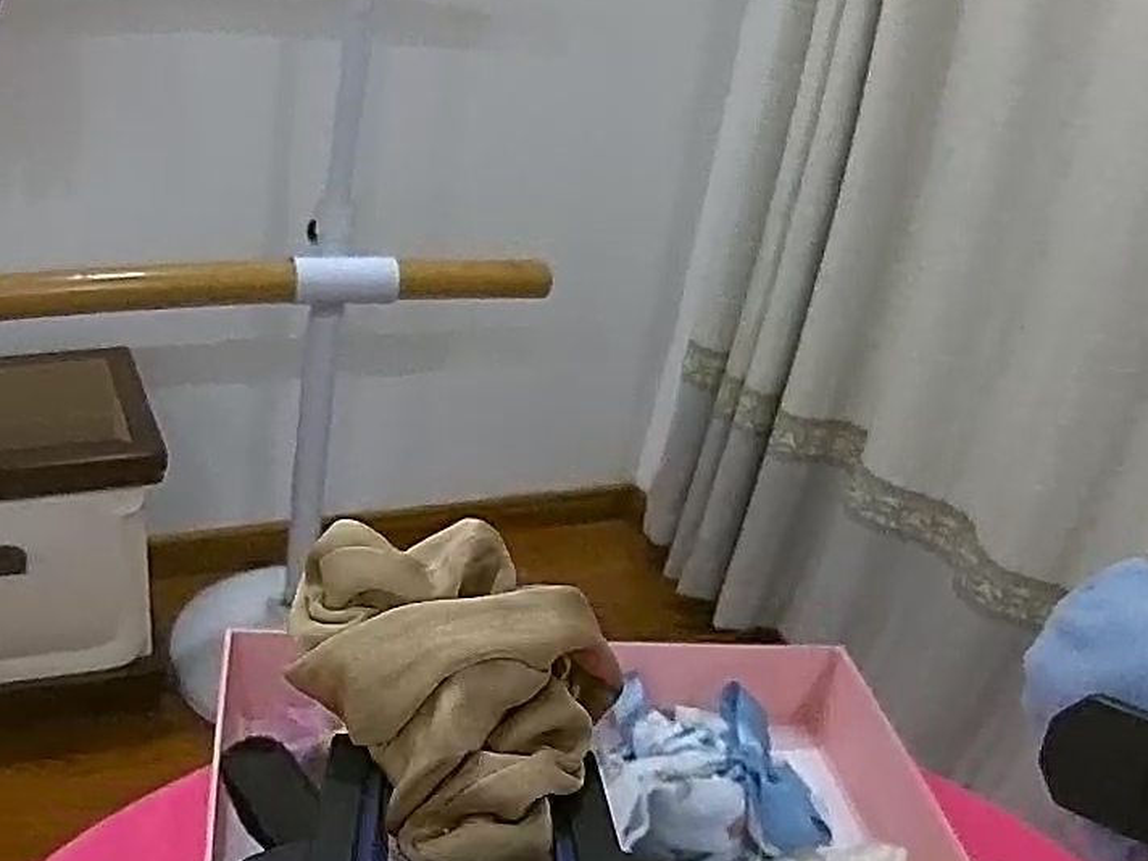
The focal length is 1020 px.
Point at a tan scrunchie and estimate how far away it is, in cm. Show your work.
Position in the image: (473, 687)
Edge pixels: (374, 758), (602, 639)
Apparent span = sqrt((602 - 374)**2 + (758 - 639)**2) = 257 px
Actual span ~ 2.9 cm
Distance from the camera = focal length * actual span / apparent span = 1020 * 2.9 / 257 = 11.5 cm
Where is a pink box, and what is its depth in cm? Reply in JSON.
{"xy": [815, 708], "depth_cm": 48.7}
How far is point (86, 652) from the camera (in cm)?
133.9
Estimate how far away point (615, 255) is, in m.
1.809
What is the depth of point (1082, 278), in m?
1.113
